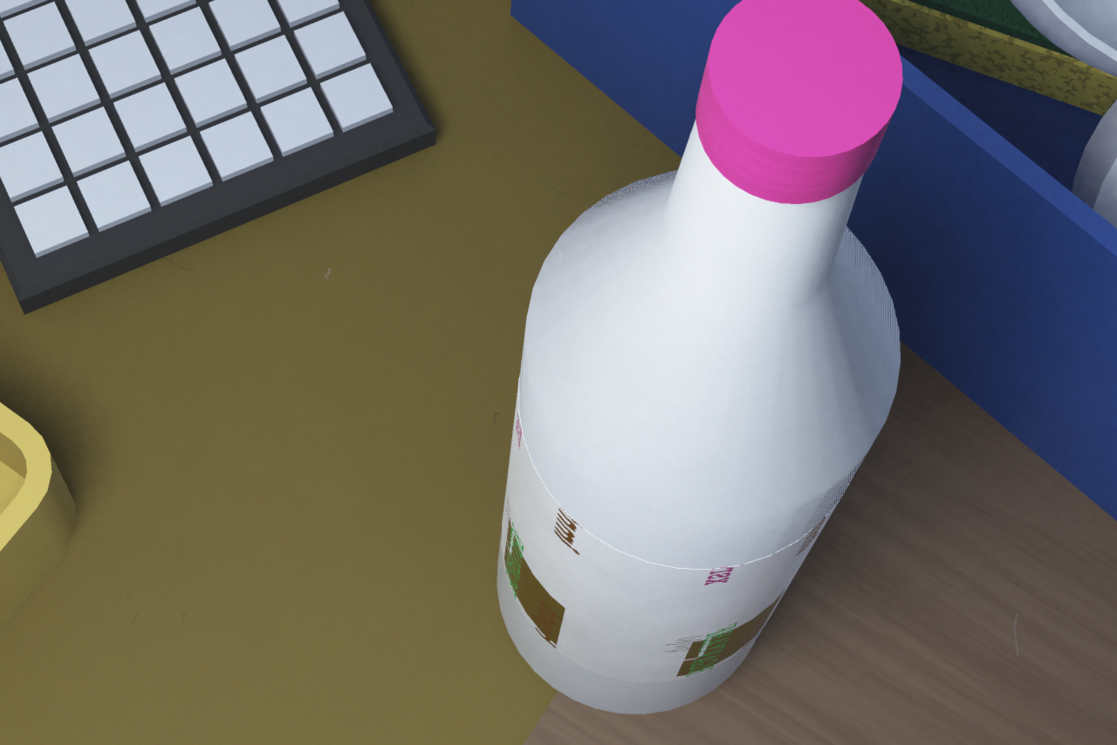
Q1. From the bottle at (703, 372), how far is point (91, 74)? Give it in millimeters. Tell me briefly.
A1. About 308 mm.

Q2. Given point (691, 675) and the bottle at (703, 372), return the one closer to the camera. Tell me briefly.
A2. Should be the bottle at (703, 372).

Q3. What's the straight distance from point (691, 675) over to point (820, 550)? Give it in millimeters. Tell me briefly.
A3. The distance is about 75 mm.

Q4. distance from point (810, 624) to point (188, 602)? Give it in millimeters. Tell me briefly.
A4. About 173 mm, straight-line.

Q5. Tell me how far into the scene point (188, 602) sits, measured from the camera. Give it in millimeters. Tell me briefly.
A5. Looks like 615 mm.

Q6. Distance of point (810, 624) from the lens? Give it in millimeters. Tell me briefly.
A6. I'd estimate 622 mm.

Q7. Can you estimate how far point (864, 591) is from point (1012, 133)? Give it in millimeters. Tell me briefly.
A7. Around 152 mm.

